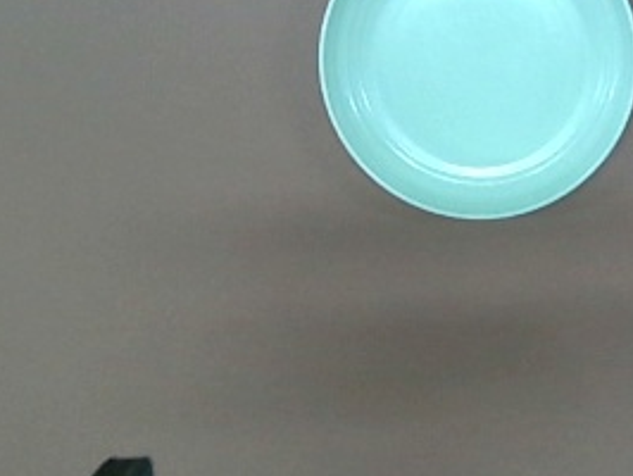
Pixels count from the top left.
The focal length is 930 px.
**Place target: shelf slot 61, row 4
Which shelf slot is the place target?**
Slot 61

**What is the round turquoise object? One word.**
Plate

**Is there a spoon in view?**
No, there is no spoon in view.

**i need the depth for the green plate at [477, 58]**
I'd estimate 566 millimetres.

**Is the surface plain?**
Yes, the surface is plain.

